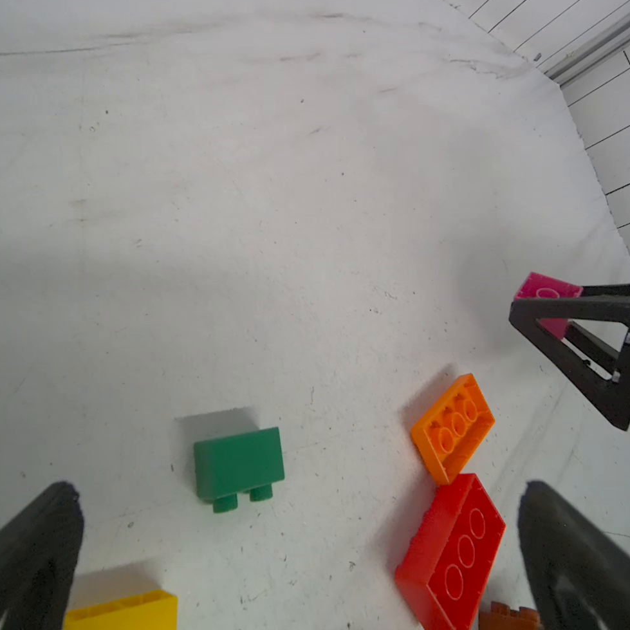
Operator: Is the green brick at (237, 461) farther from the camera or closer to it than the orange brick at (452, 429)?
Robot: closer
Operator: The orange brick at (452, 429) stays where it is. Does the green brick at (237, 461) need to be moved left or right to reach it?
Robot: right
